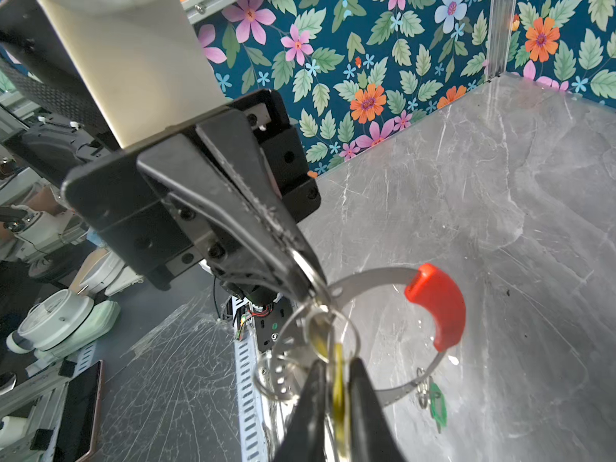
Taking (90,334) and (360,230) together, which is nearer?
(360,230)

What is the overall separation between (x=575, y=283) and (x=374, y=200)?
0.35 m

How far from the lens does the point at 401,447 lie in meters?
0.31

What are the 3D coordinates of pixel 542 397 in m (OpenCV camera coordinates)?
(0.270, 0.180, 0.276)

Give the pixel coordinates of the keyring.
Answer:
[373, 274]

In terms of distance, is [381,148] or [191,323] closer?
[191,323]

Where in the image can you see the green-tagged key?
(437, 403)

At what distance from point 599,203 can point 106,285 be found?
101.1 cm

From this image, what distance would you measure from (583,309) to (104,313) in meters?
0.87

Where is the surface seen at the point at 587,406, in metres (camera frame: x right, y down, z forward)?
(0.305, 0.181, 0.256)

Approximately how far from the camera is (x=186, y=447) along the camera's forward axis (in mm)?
418

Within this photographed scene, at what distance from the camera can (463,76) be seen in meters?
0.68

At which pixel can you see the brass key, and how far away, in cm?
(338, 387), 8.3 cm

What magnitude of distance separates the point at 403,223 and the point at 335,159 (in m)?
0.33

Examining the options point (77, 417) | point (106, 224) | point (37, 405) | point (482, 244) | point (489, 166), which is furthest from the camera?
point (37, 405)

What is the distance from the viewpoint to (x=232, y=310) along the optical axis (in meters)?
0.53

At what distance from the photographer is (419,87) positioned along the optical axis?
0.67m

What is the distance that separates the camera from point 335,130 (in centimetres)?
69.0

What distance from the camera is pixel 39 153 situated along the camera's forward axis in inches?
11.88

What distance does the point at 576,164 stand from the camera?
0.41m
